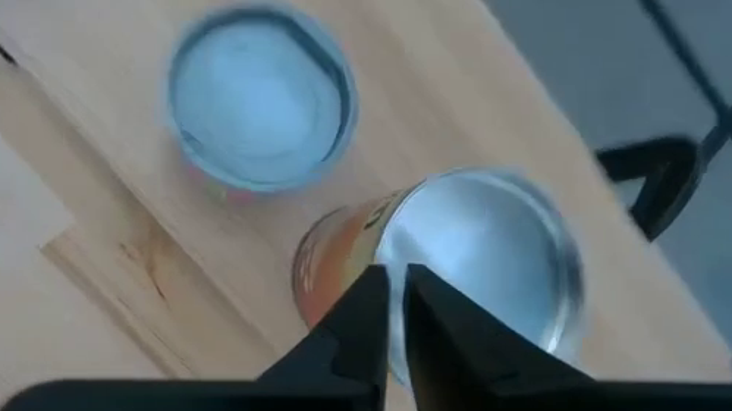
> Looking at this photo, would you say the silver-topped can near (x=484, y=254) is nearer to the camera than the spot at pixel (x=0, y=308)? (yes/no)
yes
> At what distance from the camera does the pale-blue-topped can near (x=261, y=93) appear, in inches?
6.1 in
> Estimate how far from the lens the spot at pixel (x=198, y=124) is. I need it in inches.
5.8 in
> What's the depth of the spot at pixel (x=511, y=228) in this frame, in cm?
14.0 cm
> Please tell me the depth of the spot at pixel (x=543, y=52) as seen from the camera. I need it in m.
1.334 m
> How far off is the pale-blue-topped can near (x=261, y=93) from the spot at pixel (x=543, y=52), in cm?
134.7 cm
